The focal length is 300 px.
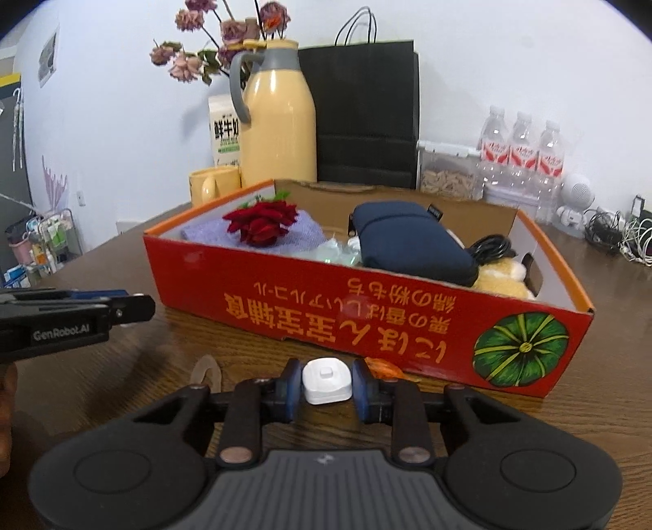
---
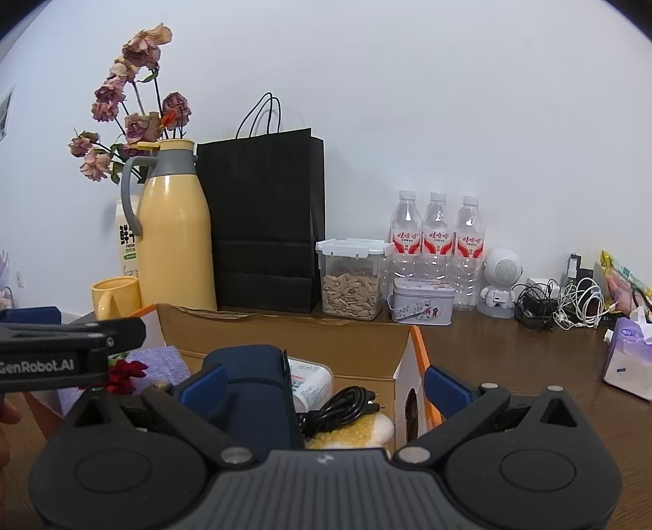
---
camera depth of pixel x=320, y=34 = 0.49 m
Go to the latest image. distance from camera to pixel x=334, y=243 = 0.51 m
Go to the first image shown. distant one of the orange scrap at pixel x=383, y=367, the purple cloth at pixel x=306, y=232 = the purple cloth
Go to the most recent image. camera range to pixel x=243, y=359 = 0.22 m
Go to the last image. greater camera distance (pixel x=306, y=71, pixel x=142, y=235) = pixel x=306, y=71
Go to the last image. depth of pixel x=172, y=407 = 0.07 m
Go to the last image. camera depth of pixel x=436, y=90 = 0.49 m
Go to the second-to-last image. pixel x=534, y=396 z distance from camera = 0.16 m
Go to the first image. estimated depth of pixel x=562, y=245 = 0.41 m
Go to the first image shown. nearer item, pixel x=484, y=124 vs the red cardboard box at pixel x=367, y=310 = the red cardboard box at pixel x=367, y=310
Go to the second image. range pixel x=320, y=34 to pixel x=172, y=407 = 0.74 m
